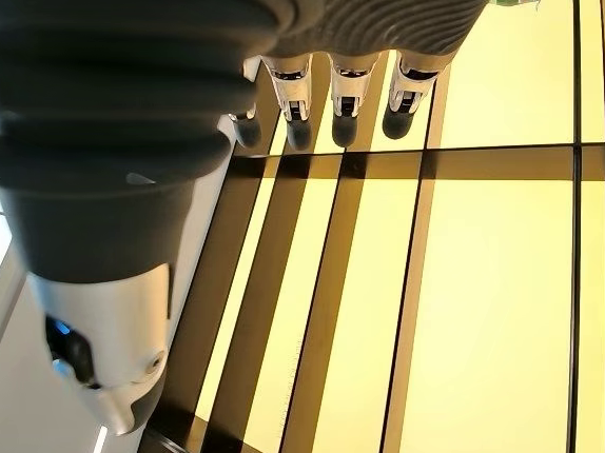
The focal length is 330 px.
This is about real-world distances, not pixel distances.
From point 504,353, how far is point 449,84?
2.050 feet

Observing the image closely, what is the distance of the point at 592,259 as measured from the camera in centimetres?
61.3

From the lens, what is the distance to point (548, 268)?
0.65 m

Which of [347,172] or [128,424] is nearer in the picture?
[128,424]

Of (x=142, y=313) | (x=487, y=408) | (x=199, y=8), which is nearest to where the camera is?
(x=199, y=8)

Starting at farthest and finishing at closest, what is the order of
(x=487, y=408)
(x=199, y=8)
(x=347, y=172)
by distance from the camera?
(x=347, y=172) > (x=487, y=408) > (x=199, y=8)

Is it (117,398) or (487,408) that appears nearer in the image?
(117,398)

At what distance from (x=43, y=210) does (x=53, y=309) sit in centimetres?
2.5

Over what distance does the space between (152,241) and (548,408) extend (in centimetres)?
75.0

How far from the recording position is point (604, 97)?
670 mm

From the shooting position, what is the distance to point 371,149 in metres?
0.84

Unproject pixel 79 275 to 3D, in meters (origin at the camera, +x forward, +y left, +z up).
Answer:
(0.067, 0.045, -0.010)

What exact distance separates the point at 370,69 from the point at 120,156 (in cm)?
10.7

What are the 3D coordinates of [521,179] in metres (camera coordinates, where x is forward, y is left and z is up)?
(0.718, -0.463, 0.099)

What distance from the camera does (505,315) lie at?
65.1 centimetres

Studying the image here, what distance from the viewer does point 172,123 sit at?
0.06 meters

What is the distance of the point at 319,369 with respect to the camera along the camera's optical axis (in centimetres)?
74.4

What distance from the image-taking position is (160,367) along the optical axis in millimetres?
90

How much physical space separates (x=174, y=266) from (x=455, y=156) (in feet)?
2.47

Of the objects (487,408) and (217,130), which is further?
(487,408)

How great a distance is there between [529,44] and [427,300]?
0.63 metres

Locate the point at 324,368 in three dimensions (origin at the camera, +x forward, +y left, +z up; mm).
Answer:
(752, -49, -323)

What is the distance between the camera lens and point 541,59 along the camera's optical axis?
0.76 m
